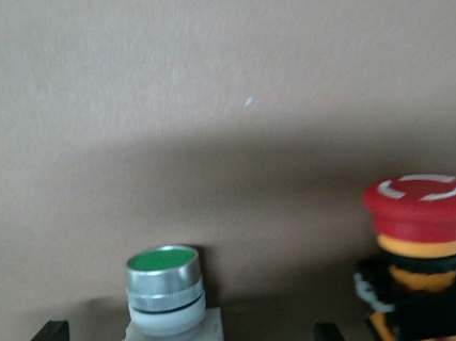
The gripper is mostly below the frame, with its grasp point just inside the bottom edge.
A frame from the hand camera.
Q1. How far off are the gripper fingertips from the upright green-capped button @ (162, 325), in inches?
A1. 0.9 in.

